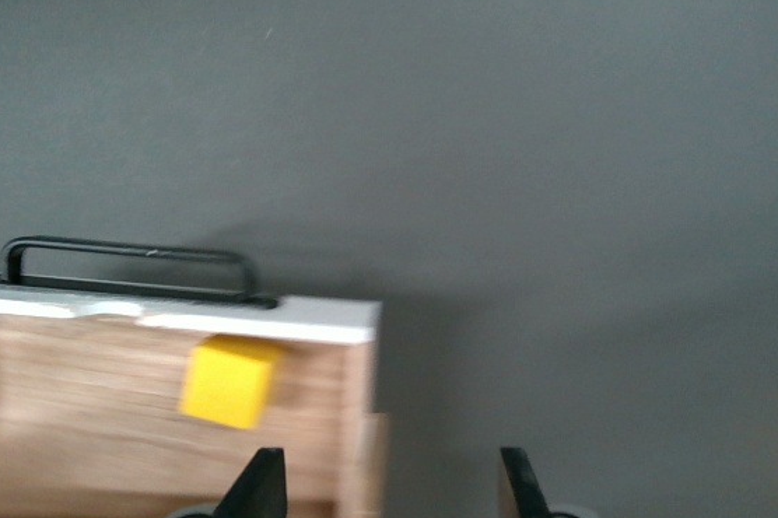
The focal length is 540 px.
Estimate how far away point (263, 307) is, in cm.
36.2
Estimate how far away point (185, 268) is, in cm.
50.1
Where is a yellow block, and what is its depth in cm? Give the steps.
Position in the image: (232, 367)
Edges: (190, 367), (267, 390)
Apparent span = √((267 − 190)² + (390 − 367)²) = 80 px
Actual span ≈ 5.3 cm
Depth = focal length × actual span ÷ apparent span = 540 × 5.3 ÷ 80 = 35.8 cm
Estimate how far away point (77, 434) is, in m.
0.404
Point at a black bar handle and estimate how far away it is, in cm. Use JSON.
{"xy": [11, 252], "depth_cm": 36.1}
